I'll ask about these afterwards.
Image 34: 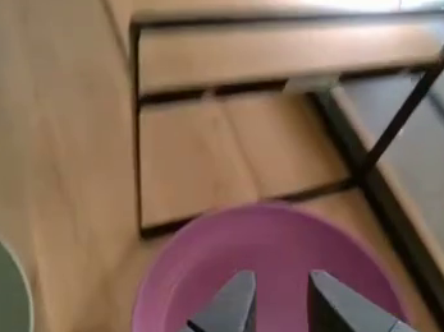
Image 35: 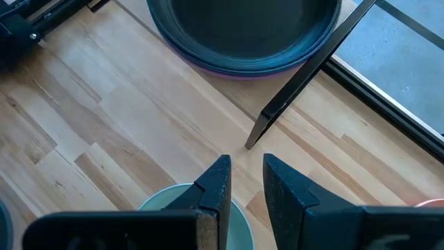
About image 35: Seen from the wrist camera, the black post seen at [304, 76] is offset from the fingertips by 6.3 centimeters to the right.
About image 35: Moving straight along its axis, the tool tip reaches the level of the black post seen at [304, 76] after 11.7 centimeters.
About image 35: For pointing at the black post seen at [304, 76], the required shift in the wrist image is up.
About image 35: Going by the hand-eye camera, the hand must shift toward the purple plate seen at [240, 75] up.
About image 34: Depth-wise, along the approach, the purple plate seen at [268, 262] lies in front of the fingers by 19.2 centimeters.
